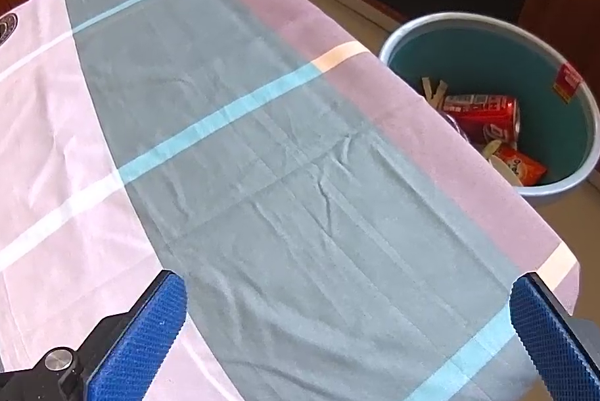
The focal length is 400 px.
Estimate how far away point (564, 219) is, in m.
0.764
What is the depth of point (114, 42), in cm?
30.8
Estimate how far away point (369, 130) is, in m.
0.256
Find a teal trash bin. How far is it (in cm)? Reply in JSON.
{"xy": [480, 54], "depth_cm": 44.6}
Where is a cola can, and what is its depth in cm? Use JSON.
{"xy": [483, 116], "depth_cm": 43.8}
